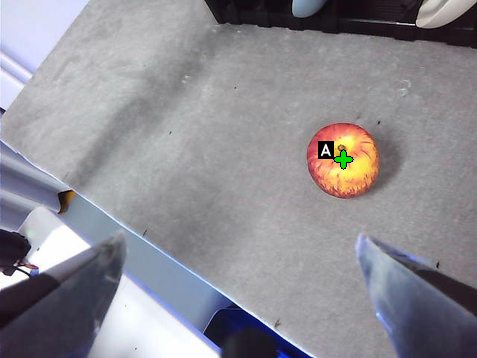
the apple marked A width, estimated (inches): 2.6
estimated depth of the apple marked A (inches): 12.5
